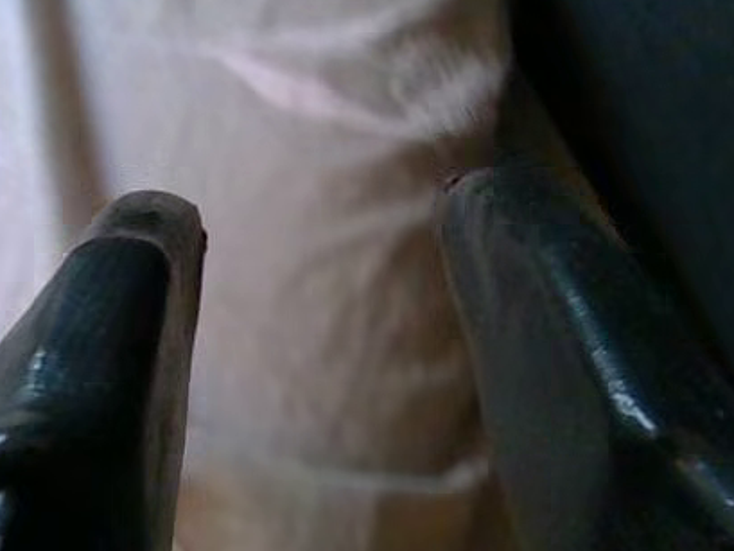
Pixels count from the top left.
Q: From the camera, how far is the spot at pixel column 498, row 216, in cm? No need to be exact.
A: 8cm.
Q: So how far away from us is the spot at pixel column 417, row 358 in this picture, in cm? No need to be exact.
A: 24cm.
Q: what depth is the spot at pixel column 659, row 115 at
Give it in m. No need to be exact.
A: 0.37m.
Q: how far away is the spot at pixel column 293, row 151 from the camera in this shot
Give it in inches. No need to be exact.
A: 11in.
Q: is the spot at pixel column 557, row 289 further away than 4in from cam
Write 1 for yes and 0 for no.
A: 0
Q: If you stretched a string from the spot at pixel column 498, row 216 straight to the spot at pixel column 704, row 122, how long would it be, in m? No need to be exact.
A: 0.31m.
